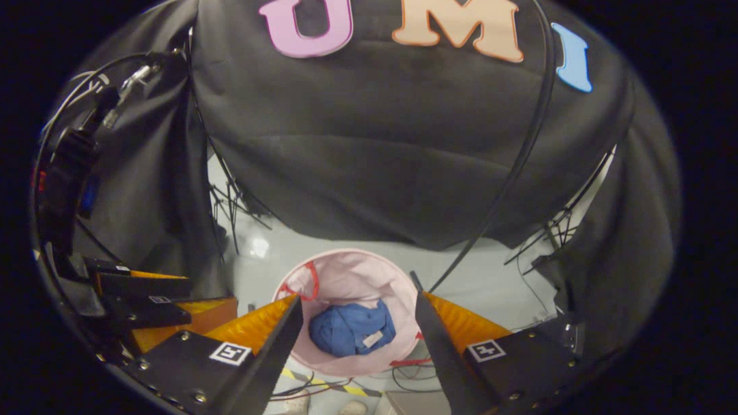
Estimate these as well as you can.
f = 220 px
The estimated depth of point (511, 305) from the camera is 1002 mm.
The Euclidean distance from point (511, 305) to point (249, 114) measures 1697 mm.
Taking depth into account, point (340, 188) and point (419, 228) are 397 mm apart.
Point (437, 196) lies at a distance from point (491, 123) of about 348 mm.
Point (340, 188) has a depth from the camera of 747 mm.
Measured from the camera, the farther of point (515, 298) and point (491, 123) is point (515, 298).
